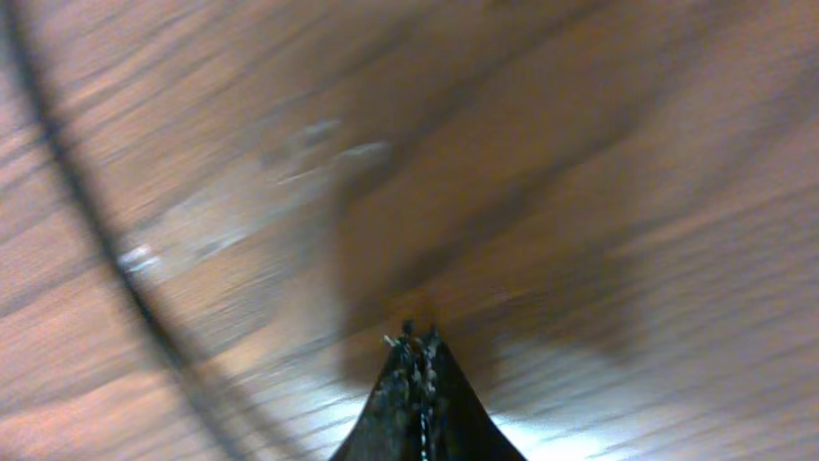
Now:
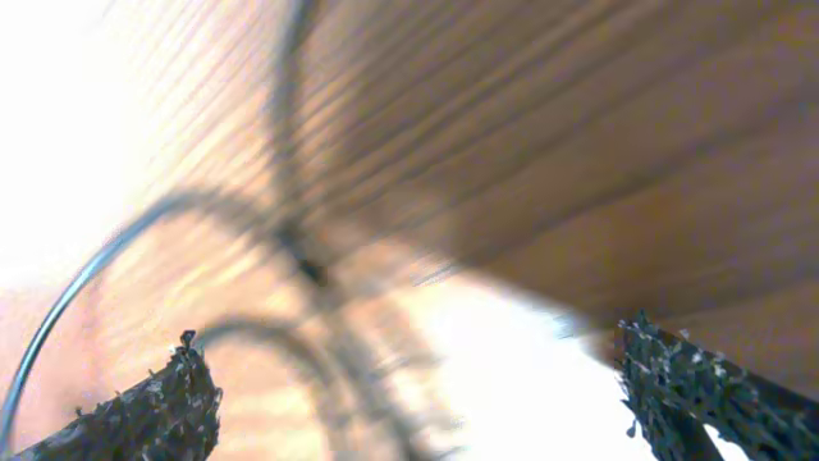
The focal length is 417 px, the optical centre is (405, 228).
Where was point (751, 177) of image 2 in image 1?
[80, 279]
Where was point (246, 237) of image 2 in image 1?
out of view
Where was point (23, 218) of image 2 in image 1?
out of view
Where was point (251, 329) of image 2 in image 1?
out of view
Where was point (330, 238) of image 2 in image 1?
out of view
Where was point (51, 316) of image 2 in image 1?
out of view
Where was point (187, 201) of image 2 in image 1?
out of view
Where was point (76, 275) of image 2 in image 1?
out of view
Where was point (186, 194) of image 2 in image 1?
out of view
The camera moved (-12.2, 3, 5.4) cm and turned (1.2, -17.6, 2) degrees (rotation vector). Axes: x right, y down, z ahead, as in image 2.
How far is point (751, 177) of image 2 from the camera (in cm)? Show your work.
Match in image 1: (80, 279)
Lens distortion: small
Corrected for the turn = (80, 279) rotated by (-1.2, 17.6, -2) degrees = (252, 287)
Disparity in x = 252 - 751 = -499 px
Pixels from centre = 252 - 405 = -153 px
Depth = (focal length · move right - pixels from centre · move ahead) / disparity = (417 · (-12.2) - (-153) · 5.4) / (-499) = (-5087.4 - (-826.2)) / (-499) = -4261.2 / (-499) = 8.5 cm
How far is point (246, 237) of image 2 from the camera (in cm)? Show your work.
Match in image 1: out of view, so can't triangulate
Depth ≈ 15.4 cm
